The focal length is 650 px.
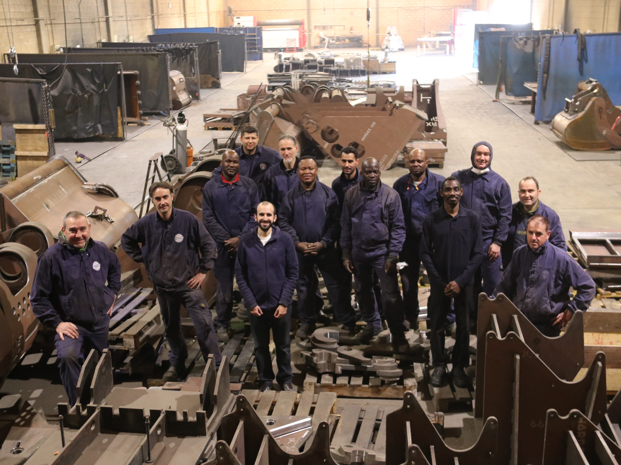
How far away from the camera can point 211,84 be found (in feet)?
83.7

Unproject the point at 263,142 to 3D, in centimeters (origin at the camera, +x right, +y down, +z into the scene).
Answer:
(-82, -158, 1148)

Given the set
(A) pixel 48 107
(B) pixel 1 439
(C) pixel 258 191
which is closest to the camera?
(B) pixel 1 439

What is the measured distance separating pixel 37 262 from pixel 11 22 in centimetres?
1661

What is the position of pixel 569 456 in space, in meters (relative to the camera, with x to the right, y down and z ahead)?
(1.44, 1.25, 3.61)

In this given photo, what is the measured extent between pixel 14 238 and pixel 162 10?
3005cm

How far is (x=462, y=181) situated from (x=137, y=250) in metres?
3.03

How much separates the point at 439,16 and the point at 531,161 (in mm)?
31278

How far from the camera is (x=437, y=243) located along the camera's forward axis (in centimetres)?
536

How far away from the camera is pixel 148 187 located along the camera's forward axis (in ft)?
37.9

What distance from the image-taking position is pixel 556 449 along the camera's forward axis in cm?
370

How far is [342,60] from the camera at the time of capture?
28.0 metres

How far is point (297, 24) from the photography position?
42.2 m

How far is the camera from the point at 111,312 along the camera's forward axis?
5.50 m

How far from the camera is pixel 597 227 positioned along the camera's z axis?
380 inches

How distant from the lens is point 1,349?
5117 millimetres

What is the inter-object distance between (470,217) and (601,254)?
2.34m

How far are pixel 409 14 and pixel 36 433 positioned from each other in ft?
135

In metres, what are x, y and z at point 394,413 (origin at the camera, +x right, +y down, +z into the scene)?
(0.47, 1.02, 3.64)

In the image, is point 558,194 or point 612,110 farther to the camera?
point 612,110

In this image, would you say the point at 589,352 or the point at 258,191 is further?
the point at 258,191

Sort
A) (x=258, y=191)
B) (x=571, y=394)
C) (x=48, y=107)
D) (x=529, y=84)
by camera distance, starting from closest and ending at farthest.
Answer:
(x=571, y=394) < (x=258, y=191) < (x=48, y=107) < (x=529, y=84)

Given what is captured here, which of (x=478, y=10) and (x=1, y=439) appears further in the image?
(x=478, y=10)
